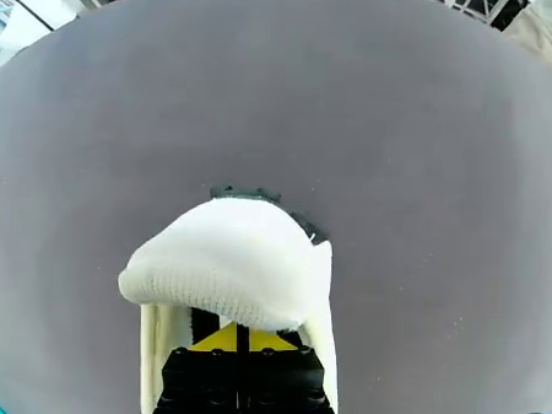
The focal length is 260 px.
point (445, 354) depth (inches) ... 6.0
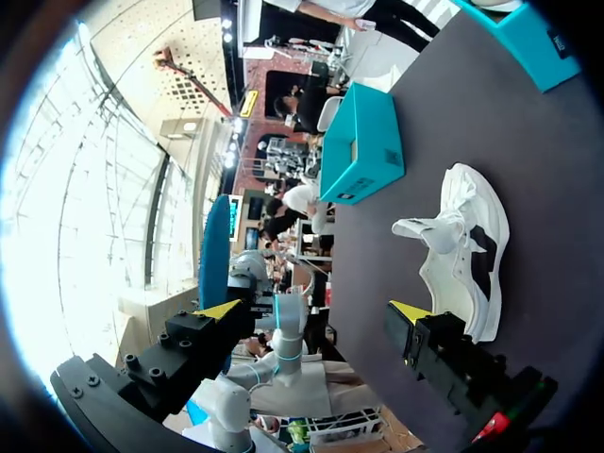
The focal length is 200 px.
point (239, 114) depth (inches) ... 214.2
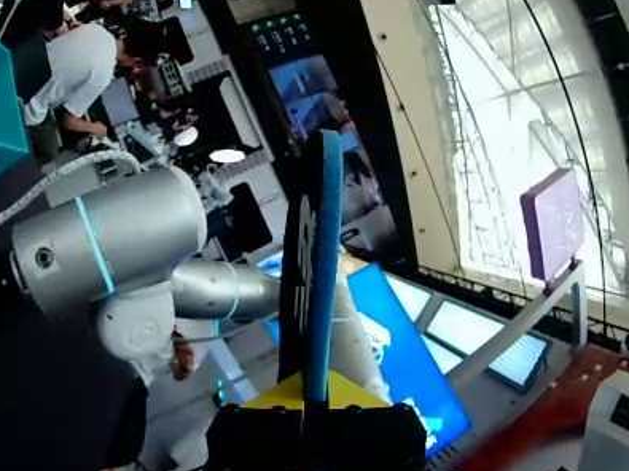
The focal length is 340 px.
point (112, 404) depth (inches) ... 26.0
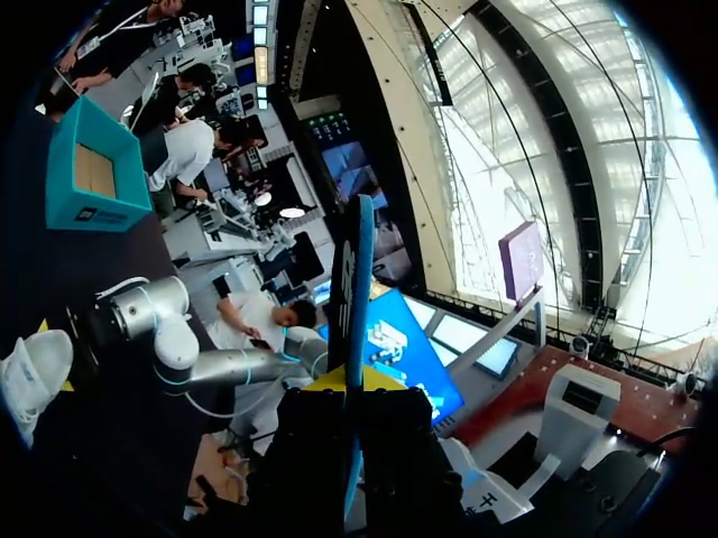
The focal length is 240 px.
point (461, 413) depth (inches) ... 79.8
